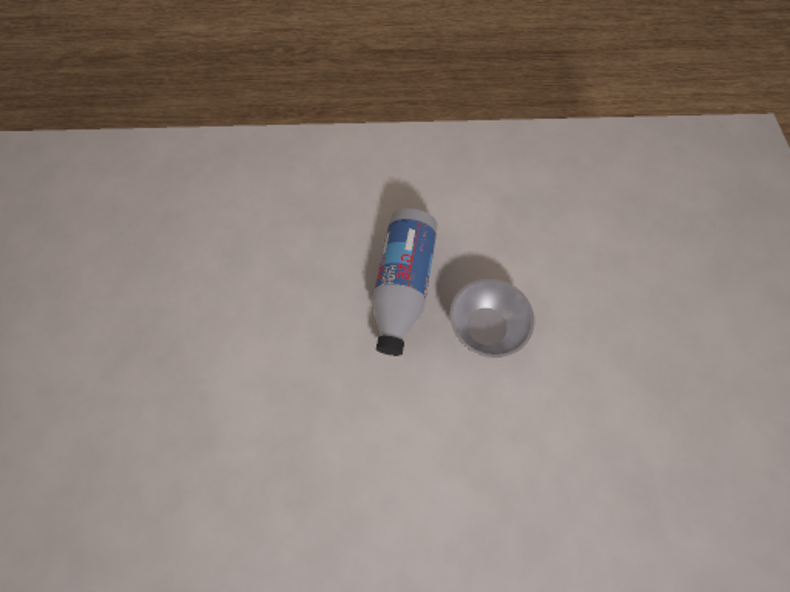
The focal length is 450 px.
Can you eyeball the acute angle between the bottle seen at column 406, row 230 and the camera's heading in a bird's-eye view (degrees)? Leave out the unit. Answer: 12
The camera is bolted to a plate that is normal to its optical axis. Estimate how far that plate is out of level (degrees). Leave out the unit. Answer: 23
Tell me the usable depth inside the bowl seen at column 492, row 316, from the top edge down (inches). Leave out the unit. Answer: 1.2
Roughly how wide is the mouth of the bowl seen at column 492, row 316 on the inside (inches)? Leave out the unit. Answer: 3.4
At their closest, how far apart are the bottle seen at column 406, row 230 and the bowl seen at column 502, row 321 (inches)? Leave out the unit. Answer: 1.2
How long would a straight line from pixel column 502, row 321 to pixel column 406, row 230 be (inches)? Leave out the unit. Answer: 6.1
